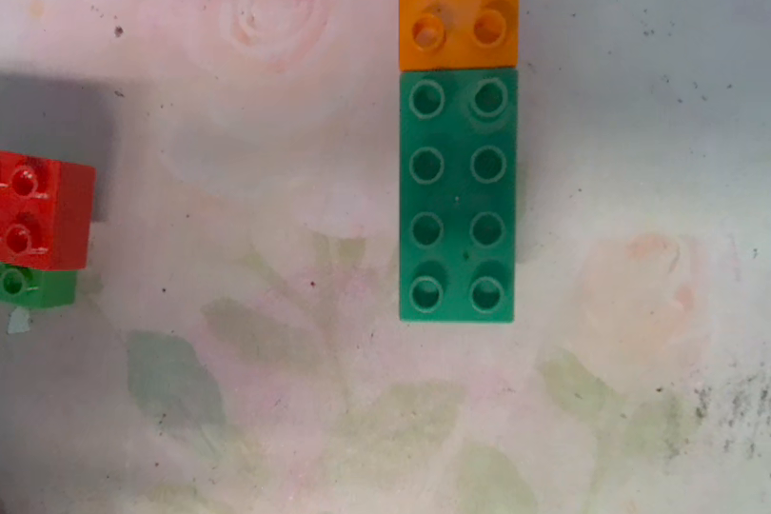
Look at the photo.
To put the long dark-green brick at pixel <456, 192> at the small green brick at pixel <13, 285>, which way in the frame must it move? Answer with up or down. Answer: down
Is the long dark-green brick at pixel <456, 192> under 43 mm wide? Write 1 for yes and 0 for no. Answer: 1
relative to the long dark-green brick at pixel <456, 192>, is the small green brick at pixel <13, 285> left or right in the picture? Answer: left
